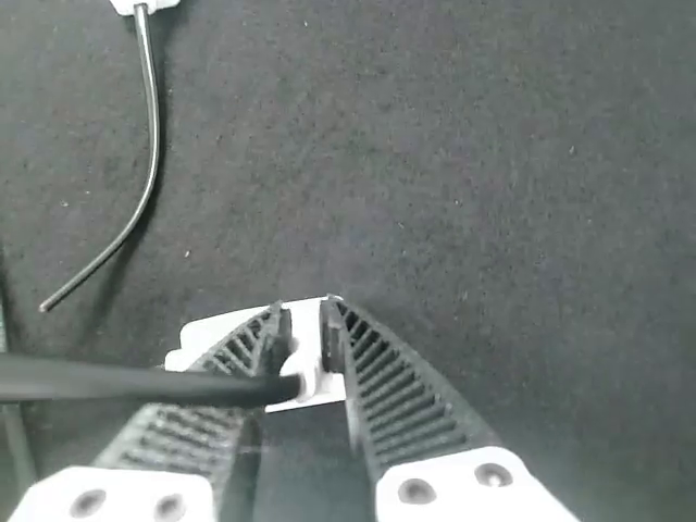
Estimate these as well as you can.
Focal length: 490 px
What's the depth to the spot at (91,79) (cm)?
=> About 19.4 cm.
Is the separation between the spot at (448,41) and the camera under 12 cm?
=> No.
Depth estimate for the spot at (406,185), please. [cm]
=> About 16.9 cm.
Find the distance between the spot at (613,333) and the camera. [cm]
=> About 14.9 cm.
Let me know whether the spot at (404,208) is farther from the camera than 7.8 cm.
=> Yes.
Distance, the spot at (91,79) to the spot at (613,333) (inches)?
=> About 8.1 in.
